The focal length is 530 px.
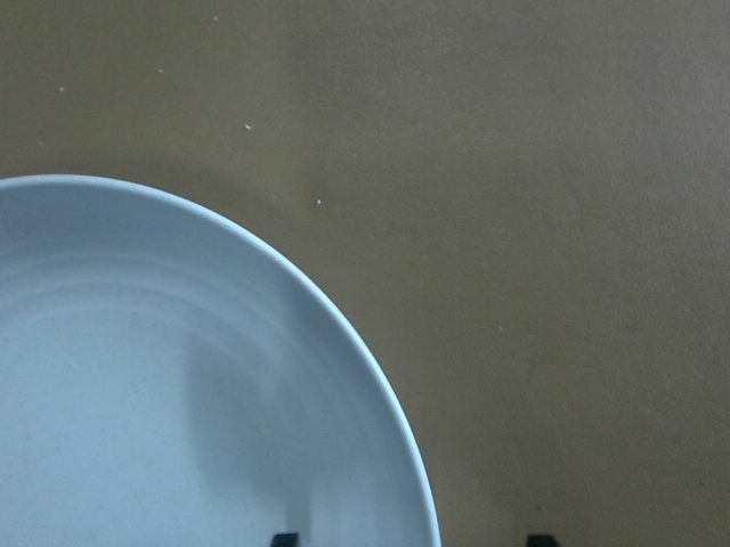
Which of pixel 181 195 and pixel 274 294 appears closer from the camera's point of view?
pixel 274 294

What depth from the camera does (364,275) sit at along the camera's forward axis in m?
0.176

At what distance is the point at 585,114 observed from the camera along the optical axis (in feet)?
0.557

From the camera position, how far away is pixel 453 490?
0.170 meters

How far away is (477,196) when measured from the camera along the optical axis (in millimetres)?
172

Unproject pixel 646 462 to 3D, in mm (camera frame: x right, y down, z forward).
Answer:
(87, 59, 164)

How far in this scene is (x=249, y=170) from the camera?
181 millimetres

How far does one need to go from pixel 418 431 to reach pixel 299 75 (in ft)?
0.413

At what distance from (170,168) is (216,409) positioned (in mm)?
85

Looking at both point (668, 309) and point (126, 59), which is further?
point (126, 59)

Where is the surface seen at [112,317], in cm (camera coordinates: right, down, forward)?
(-8.6, 1.5, 17.8)

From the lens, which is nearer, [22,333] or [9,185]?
[9,185]

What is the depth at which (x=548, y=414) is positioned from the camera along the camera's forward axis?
16.7 cm

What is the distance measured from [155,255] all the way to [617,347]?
15.0 centimetres

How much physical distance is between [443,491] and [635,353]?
7.5 centimetres

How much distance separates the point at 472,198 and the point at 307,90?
0.221 ft

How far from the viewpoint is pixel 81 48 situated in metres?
0.190

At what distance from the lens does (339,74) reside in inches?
7.05

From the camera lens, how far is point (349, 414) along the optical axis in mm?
160

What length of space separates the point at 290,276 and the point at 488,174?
0.073m

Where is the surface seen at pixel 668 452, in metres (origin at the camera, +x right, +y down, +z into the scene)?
(0.094, 0.056, 0.163)
